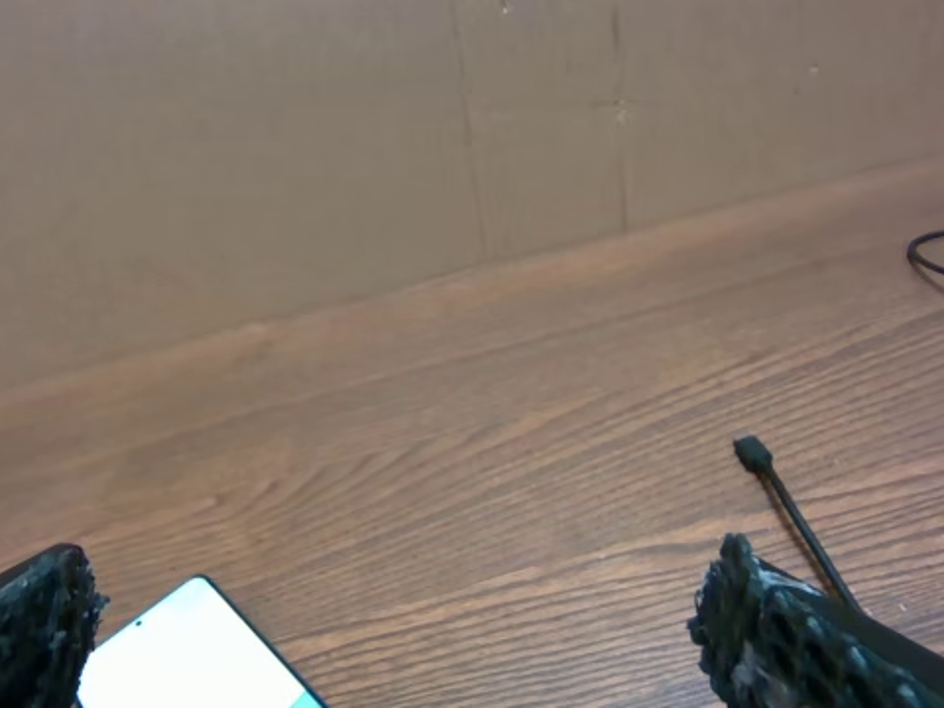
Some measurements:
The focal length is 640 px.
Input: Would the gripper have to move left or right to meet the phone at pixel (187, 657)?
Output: left
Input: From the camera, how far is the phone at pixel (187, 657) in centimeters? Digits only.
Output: 29.3
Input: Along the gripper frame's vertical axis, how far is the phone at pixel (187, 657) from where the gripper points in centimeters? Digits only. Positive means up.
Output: -18.3
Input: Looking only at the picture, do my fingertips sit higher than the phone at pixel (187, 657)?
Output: yes
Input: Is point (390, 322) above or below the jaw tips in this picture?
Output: above
